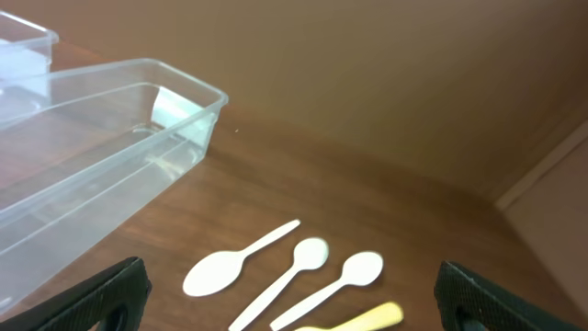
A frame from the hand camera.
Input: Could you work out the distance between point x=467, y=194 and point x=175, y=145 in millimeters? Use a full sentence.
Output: The distance separating point x=467, y=194 and point x=175, y=145 is roughly 656 millimetres.
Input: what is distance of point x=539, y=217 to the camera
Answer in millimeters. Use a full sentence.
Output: From the lens, point x=539, y=217 is about 610 millimetres away.
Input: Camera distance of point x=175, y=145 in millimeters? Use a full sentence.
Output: Along the camera's viewing axis, point x=175, y=145 is 322 millimetres out.
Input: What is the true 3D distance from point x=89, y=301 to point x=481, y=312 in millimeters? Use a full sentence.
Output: A string stretched from point x=89, y=301 to point x=481, y=312 would measure 94 millimetres.
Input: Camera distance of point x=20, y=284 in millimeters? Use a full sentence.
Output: Point x=20, y=284 has a depth from the camera of 207 millimetres.
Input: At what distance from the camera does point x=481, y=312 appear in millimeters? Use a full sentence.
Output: The camera is separated from point x=481, y=312 by 73 millimetres.
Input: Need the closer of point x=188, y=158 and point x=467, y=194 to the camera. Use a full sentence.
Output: Depth-wise, of point x=188, y=158 and point x=467, y=194, the nearer is point x=188, y=158.
